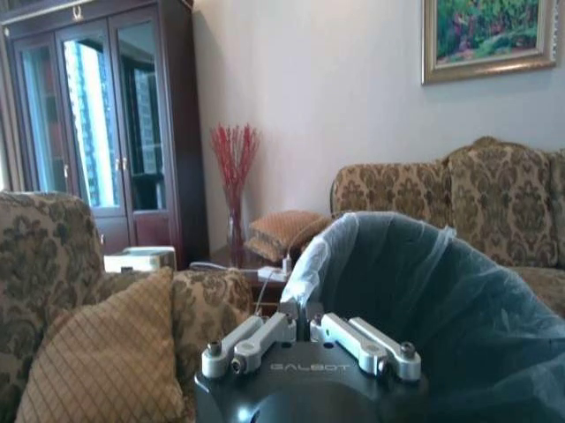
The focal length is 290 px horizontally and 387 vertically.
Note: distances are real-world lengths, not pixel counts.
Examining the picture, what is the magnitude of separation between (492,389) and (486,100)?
2256 mm

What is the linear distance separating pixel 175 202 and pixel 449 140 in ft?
6.737

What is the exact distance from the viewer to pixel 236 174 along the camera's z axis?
90.69 inches

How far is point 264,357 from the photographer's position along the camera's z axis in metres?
0.143

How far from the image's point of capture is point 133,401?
787mm

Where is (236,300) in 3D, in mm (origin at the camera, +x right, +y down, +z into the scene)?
(-179, 239, 1038)

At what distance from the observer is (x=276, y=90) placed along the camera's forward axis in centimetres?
233.9

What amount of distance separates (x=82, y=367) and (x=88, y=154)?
2001mm

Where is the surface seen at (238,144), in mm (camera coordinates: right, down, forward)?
(-389, -429, 2393)

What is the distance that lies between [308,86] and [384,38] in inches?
24.18

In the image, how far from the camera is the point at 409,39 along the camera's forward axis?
207.5cm

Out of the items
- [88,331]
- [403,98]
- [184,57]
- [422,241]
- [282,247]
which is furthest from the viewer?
[184,57]

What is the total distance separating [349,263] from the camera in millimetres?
272

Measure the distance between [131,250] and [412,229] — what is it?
2151 mm

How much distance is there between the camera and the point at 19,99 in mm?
2487

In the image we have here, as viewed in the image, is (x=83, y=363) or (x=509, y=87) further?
(x=509, y=87)

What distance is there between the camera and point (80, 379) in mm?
803

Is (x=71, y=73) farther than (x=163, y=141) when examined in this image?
Yes

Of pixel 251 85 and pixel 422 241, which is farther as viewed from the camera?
pixel 251 85

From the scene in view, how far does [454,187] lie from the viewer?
1.826m

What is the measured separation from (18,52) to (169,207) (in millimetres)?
1728

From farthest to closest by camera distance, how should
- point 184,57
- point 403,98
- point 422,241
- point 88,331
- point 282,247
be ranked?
point 184,57 > point 403,98 > point 282,247 > point 88,331 > point 422,241

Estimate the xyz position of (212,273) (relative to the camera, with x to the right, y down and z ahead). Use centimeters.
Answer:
(-28.8, 18.1, 112.9)
